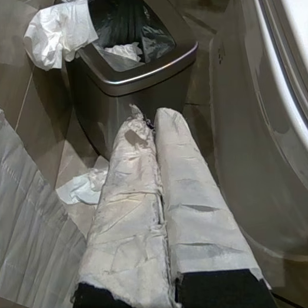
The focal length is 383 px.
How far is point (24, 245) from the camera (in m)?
0.313
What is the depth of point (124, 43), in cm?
74.1
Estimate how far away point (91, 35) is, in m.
0.556
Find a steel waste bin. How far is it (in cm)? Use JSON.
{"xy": [129, 76], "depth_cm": 54.7}
